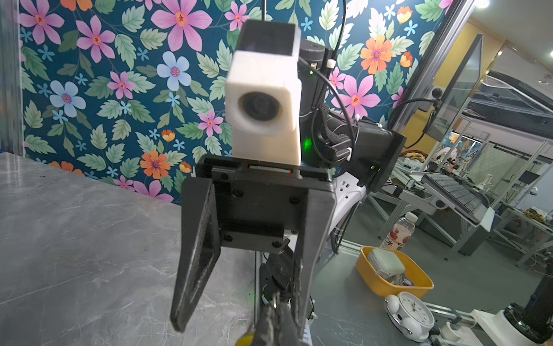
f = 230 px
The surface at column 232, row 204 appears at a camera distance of 176 millimetres.
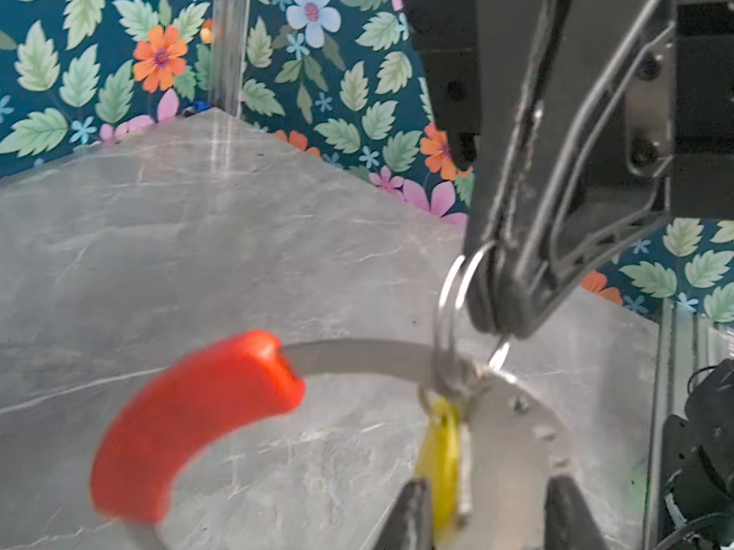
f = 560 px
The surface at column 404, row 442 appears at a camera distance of 506 millimetres.
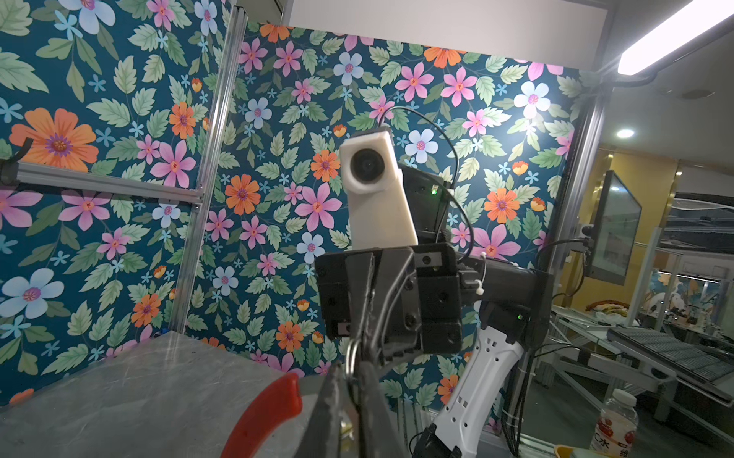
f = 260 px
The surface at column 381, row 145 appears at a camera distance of 154 millimetres.
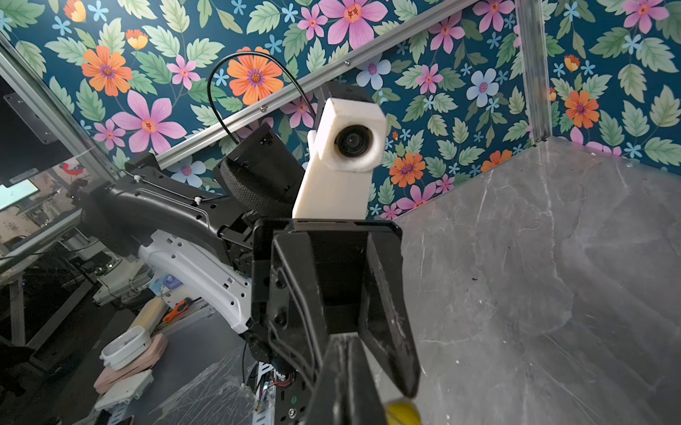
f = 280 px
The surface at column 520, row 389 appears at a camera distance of 370 millimetres.
